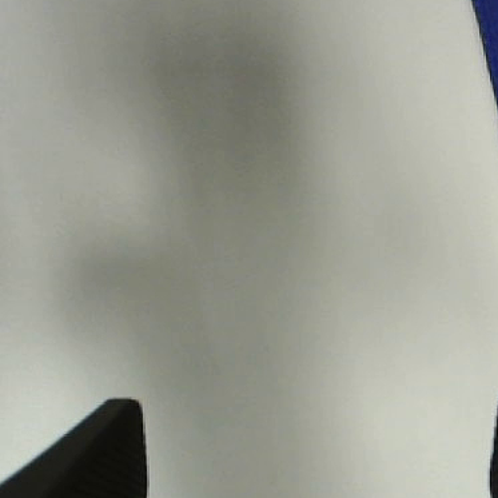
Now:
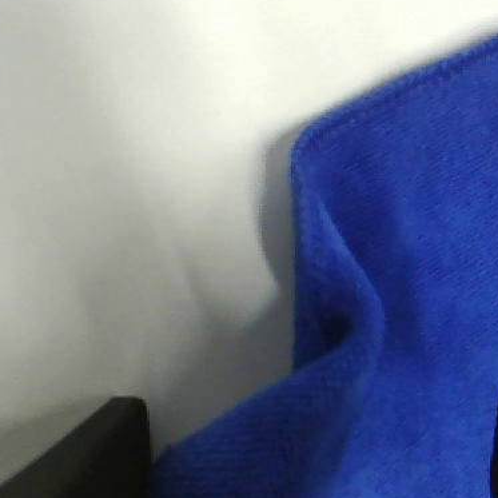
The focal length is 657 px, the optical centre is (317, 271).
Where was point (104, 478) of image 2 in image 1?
on the gripper
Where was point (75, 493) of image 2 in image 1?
on the gripper
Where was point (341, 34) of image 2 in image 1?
out of view
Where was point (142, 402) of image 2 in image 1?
on the gripper
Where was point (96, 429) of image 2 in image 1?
on the gripper
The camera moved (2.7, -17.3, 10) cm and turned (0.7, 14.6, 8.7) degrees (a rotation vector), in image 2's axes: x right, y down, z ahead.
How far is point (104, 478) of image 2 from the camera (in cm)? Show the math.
In image 1: it moves with the camera, so can't triangulate
Estimated depth ~ 9.8 cm
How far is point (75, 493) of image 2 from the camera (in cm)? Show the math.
In image 1: it moves with the camera, so can't triangulate
Estimated depth ~ 8.8 cm
